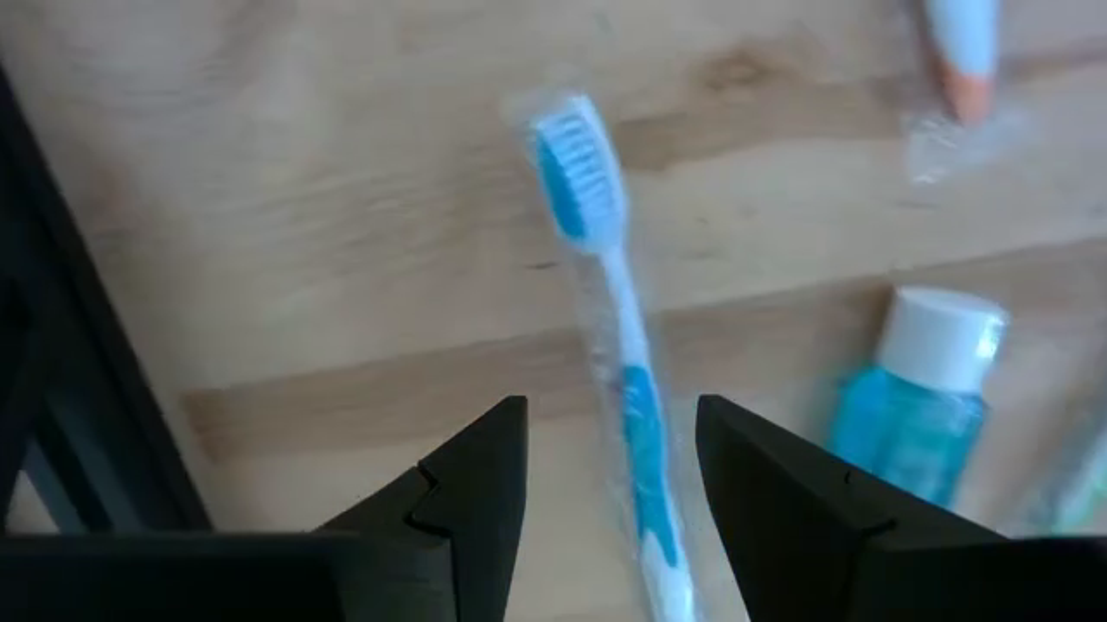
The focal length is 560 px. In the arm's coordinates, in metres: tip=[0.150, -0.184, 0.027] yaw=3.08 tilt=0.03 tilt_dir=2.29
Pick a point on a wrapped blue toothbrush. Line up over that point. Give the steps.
Wrapped blue toothbrush: pixel (609, 353)
Spot straight below the gripper: (594, 335)
Offset right in the picture ≈ 0.004 m
Offset up in the picture ≈ -0.005 m
Picture right, in the arm's axes = (cos(yaw), sin(yaw)) = (cos(3.08), sin(3.08)) = (-0.998, 0.062)
Picture up, in the arm's axes = (-sin(yaw), cos(yaw)) = (-0.062, -0.998)
Move = offset right × picture right + offset up × picture up = 0.004 × (-0.998, 0.062) + (-0.005) × (-0.062, -0.998) = (-0.004, 0.005) m
Target = tip + move = (0.150, -0.184) + (-0.004, 0.005) = (0.146, -0.179) m
Length of the move = √((-0.004)² + 0.005²) = 0.006 m
Already lined up (within 0.02 m)? 0.006 < 0.02, so yes
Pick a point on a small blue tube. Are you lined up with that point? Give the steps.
Small blue tube: pixel (908, 389)
Spot straight below the gripper: (594, 335)
Offset right in the picture ≈ 0.077 m
Offset up in the picture ≈ -0.009 m
Picture right, in the arm's axes = (cos(yaw), sin(yaw)) = (cos(3.08), sin(3.08)) = (-0.998, 0.062)
Picture up, in the arm's axes = (-sin(yaw), cos(yaw)) = (-0.062, -0.998)
Move = offset right × picture right + offset up × picture up = 0.077 × (-0.998, 0.062) + (-0.009) × (-0.062, -0.998) = (-0.076, 0.014) m
Target = tip + move = (0.150, -0.184) + (-0.076, 0.014) = (0.074, -0.170) m
Length of the move = √((-0.076)² + 0.014²) = 0.077 m
Lined up (within 0.02 m)? 0.077 ≥ 0.02, so no
